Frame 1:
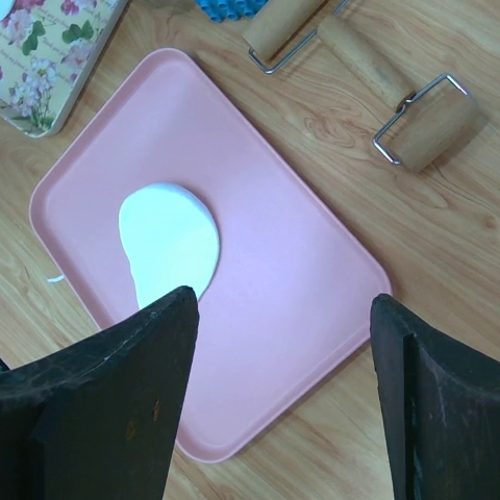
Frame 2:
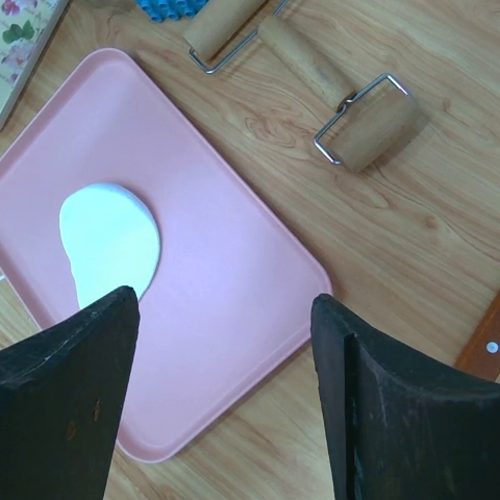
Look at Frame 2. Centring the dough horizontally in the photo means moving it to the right.
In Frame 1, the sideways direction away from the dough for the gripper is right.
